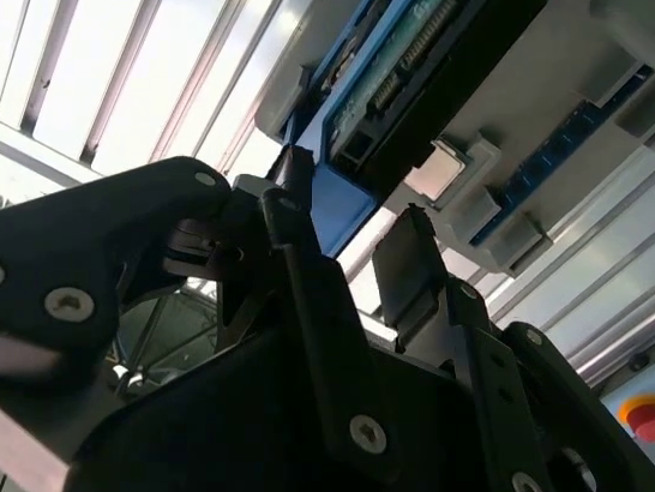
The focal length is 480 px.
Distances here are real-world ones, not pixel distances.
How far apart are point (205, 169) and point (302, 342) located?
51 millimetres

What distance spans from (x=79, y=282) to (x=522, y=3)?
0.119 meters

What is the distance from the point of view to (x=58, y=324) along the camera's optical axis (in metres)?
0.062

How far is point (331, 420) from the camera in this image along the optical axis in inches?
2.53

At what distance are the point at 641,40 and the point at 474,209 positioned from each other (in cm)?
17.8

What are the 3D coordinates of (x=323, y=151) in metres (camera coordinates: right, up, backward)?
(-0.001, 0.029, -0.145)

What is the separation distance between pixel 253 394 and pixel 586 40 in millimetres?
273

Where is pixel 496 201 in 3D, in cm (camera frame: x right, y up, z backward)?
(10.6, 2.8, -30.1)

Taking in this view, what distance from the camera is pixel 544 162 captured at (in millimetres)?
282

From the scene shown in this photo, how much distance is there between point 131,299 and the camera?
0.089 m

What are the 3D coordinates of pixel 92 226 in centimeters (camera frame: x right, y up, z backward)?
(-3.9, 0.3, -7.9)

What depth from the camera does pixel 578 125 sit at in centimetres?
27.0

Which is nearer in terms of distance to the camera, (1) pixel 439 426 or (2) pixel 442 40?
(1) pixel 439 426

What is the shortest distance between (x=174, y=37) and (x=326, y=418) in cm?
26.5

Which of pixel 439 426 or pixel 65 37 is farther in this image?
pixel 65 37

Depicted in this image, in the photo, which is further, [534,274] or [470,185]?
[534,274]

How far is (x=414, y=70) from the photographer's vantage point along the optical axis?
12.9 centimetres

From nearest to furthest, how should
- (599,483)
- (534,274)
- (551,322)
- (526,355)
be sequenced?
(599,483) < (526,355) < (534,274) < (551,322)

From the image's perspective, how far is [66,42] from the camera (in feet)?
0.890

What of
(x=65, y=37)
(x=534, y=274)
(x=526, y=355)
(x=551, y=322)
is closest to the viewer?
(x=526, y=355)

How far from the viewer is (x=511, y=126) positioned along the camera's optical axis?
28.4 cm

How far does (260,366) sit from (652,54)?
141 millimetres

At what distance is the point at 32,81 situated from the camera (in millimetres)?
284
